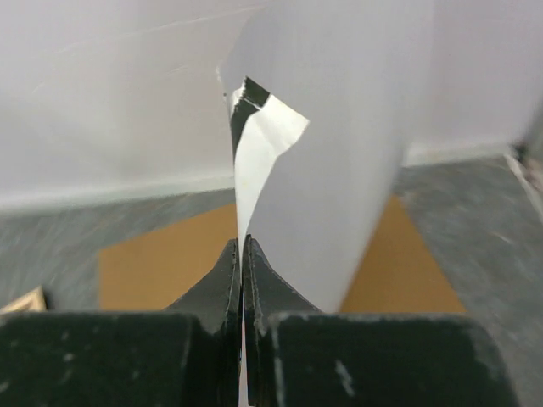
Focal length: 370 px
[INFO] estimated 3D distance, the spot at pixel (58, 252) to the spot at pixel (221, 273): 21 inches.
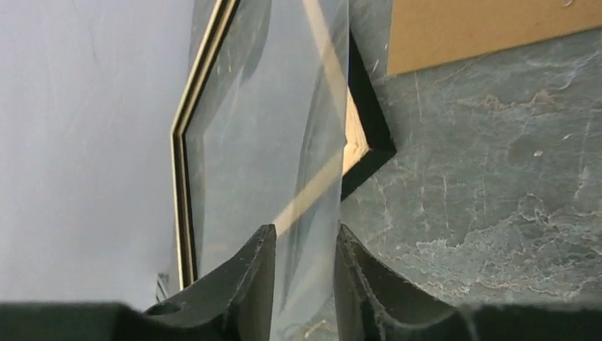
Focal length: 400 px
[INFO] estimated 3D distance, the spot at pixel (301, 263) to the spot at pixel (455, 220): 6 inches.
